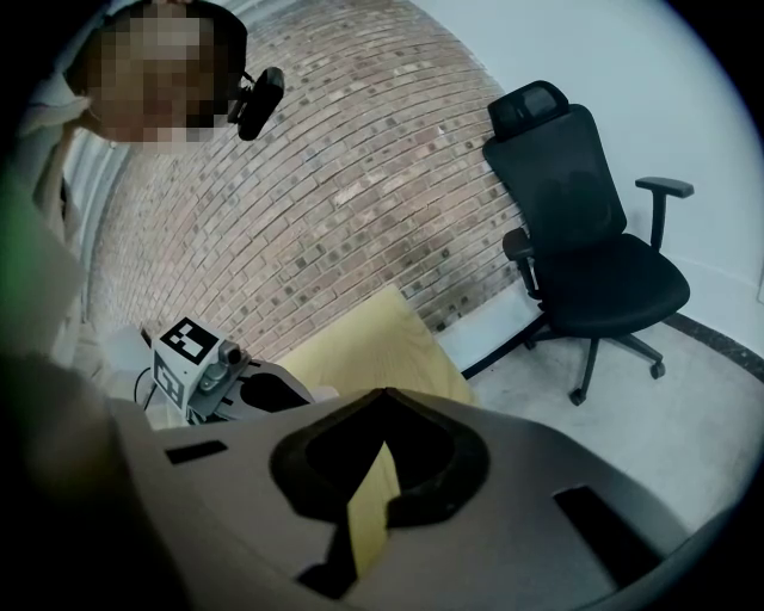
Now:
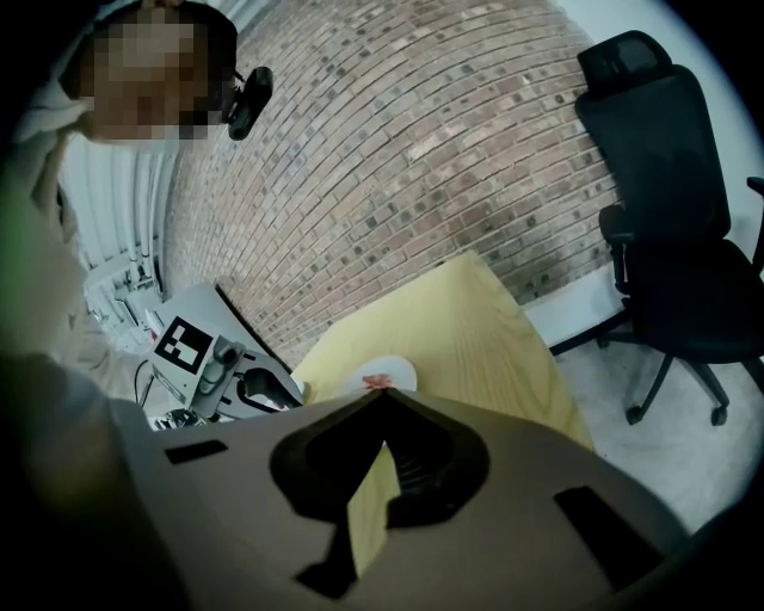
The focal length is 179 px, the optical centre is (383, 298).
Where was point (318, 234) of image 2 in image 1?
[248, 275]
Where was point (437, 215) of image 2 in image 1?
[362, 254]
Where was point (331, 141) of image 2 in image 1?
[264, 184]
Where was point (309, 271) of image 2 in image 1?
[239, 314]
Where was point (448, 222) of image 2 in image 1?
[372, 260]
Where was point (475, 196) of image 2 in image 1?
[395, 236]
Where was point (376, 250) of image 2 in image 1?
[307, 289]
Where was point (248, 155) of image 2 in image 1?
[184, 190]
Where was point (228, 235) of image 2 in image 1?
[156, 274]
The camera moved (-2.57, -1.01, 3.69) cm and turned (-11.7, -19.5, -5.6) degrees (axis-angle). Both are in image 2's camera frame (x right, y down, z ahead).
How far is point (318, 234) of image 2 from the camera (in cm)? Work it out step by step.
Match in image 1: (248, 275)
Lens distortion: too large to triangulate
Depth by eye ≈ 77.7 cm
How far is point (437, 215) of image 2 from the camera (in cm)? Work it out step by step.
Match in image 1: (362, 254)
Lens distortion: small
Without the rotation = (362, 254) rotated by (11.7, 19.5, 5.6) degrees = (431, 212)
Shift in x = 431 - 437 = -6 px, too small to triangulate
Depth by eye ≈ 61.8 cm
